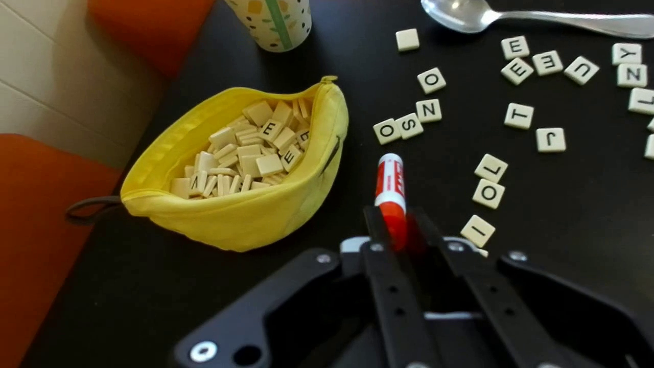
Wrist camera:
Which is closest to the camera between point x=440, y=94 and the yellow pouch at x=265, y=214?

the yellow pouch at x=265, y=214

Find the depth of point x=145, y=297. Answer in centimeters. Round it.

approx. 33cm

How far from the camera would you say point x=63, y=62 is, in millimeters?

approx. 539mm

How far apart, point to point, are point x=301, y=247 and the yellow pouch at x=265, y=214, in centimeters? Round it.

approx. 5cm

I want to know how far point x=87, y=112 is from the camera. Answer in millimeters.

approx. 594mm

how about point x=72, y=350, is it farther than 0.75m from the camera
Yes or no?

no

